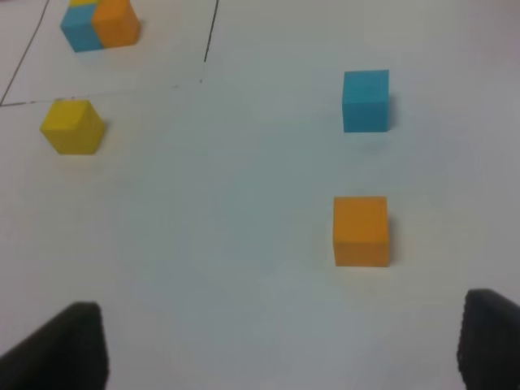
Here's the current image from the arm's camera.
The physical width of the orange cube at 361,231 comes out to 3.9cm.
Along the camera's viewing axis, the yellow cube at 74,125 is 48.7cm out.
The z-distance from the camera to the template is 59.5cm.
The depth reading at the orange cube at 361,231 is 35.9cm.
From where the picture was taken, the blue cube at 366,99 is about 43.4cm away.
